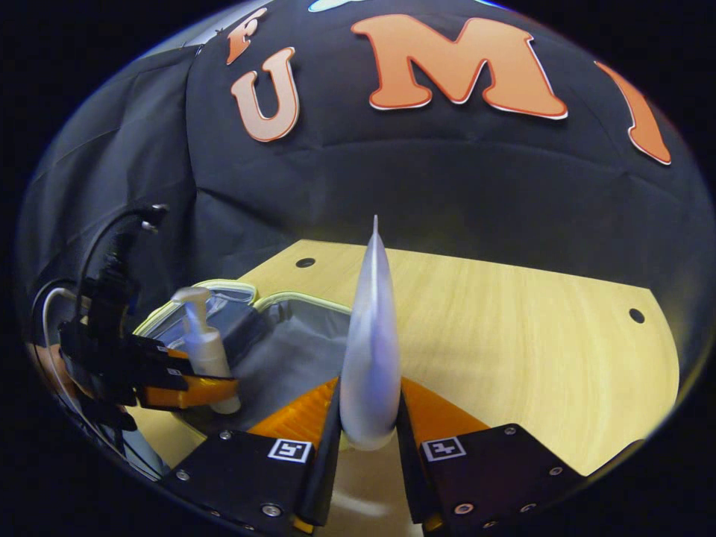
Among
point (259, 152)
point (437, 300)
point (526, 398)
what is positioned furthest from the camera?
point (259, 152)

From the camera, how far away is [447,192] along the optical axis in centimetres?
43.4

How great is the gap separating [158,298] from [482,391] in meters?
0.983

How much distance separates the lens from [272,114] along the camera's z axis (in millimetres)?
469

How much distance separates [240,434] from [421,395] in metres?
0.094

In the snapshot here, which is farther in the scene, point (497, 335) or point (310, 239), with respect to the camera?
point (310, 239)

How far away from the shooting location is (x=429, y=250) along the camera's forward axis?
557mm

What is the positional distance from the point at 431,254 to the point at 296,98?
0.547m

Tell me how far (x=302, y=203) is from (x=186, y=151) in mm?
598

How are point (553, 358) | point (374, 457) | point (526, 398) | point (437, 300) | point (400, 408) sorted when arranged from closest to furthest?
point (400, 408)
point (374, 457)
point (526, 398)
point (553, 358)
point (437, 300)

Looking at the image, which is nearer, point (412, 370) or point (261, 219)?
point (412, 370)

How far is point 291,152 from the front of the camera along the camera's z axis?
523 millimetres

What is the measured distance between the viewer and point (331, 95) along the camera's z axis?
15.15 inches

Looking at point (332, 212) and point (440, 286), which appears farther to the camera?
point (332, 212)

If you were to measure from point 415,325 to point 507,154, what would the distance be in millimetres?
381

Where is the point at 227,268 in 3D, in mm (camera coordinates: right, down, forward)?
(-500, -5, 822)

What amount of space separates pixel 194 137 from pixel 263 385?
941 millimetres

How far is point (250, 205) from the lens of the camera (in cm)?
69.5

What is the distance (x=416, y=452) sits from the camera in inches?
2.39

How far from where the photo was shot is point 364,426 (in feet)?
0.297

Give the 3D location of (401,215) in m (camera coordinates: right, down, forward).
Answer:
(0.098, -0.135, 0.523)

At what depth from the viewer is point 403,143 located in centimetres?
40.3

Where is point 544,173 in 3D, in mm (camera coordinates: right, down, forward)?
(331, -197, 300)
